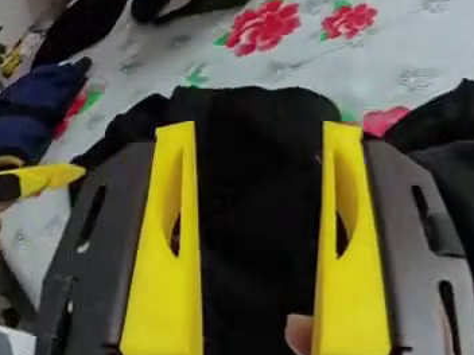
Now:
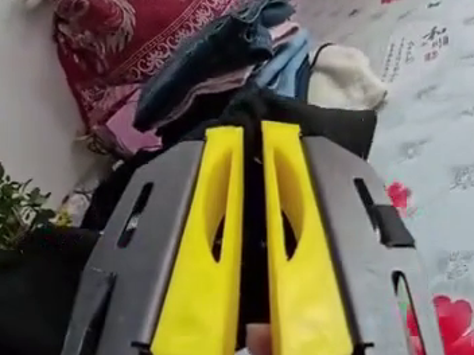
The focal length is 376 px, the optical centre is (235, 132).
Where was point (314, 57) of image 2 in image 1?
out of view
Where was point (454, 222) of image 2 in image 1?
[419, 40]
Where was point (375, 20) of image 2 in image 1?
out of view
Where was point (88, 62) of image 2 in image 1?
out of view
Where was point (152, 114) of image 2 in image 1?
out of view
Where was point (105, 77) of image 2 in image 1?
out of view
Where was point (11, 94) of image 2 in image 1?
out of view
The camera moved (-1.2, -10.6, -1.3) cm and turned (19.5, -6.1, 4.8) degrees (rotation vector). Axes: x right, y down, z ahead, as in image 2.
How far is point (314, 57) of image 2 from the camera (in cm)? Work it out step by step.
Match in image 1: out of view, so can't triangulate
Depth by eye ≈ 92.2 cm
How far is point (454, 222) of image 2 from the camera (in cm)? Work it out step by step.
Match in image 1: (419, 40)
Lens distortion: too large to triangulate
Depth by eye ≈ 43.2 cm
